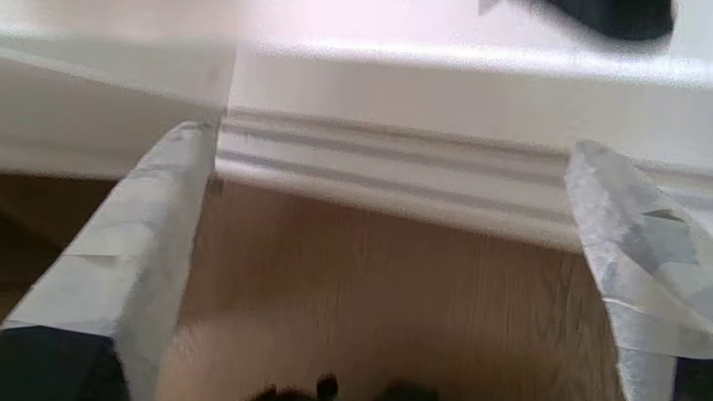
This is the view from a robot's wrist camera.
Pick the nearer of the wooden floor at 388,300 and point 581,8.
Point 581,8 is closer to the camera.
